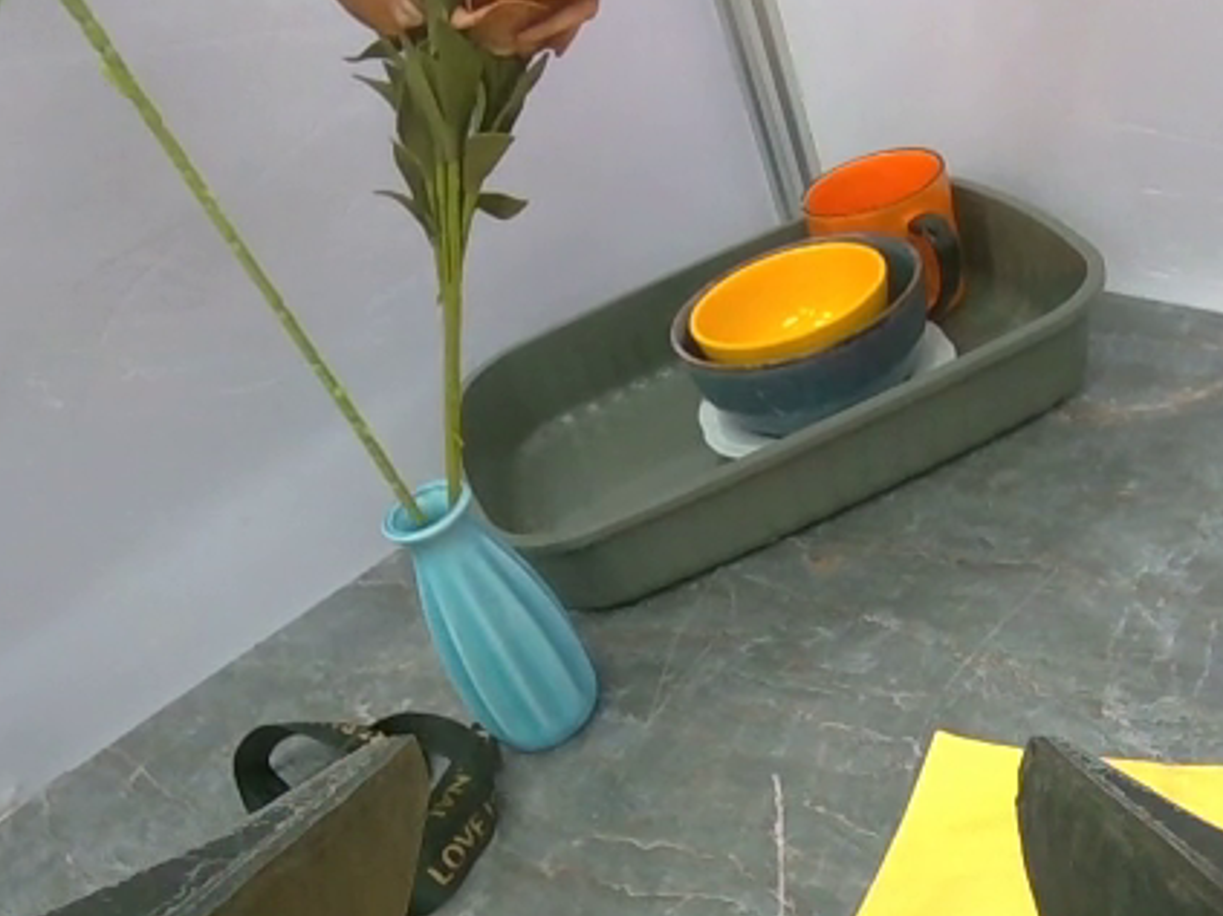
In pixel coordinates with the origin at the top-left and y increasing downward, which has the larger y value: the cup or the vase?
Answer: The vase.
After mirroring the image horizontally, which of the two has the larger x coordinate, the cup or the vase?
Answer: The vase.
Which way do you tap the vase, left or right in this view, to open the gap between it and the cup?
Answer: Left.
